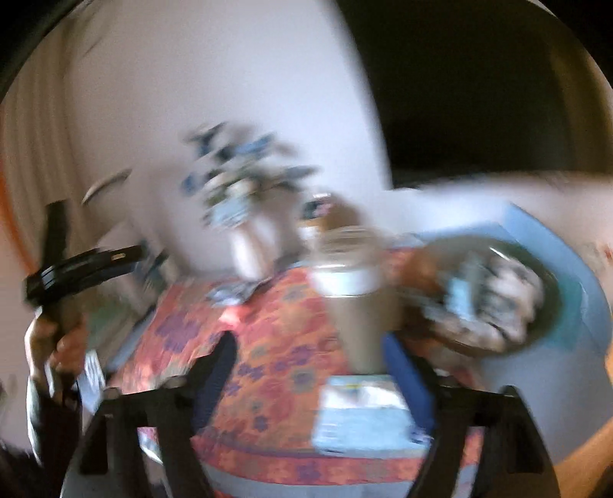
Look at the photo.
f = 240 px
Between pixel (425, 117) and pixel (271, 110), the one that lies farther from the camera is pixel (271, 110).
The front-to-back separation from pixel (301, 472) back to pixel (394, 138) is seventeen centimetres.
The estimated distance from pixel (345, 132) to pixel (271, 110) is eighteen centimetres.
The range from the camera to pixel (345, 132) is forty-six centimetres.
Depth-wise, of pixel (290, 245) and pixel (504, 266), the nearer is pixel (504, 266).
